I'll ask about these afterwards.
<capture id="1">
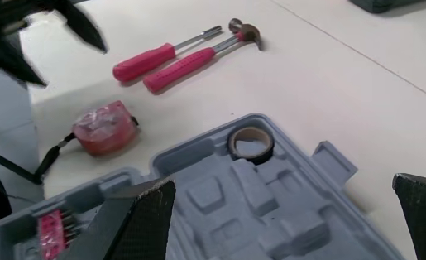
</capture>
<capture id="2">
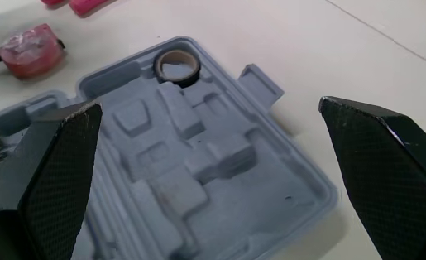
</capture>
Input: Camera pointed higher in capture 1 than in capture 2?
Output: yes
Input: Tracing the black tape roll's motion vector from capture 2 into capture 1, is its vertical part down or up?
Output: down
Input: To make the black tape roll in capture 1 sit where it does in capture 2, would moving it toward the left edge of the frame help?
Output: yes
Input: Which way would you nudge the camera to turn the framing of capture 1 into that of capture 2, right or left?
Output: right
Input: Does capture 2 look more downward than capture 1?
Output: yes
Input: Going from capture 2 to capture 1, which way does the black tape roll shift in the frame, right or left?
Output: right
